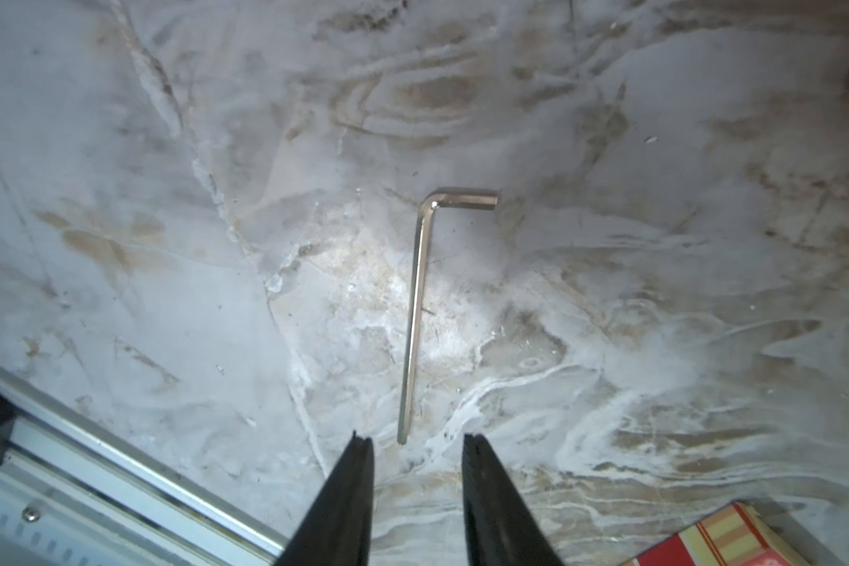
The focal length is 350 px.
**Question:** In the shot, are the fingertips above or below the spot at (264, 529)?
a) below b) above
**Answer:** b)

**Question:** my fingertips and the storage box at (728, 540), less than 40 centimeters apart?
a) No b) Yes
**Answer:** b)

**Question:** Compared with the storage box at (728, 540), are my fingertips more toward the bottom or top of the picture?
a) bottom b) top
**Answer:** b)

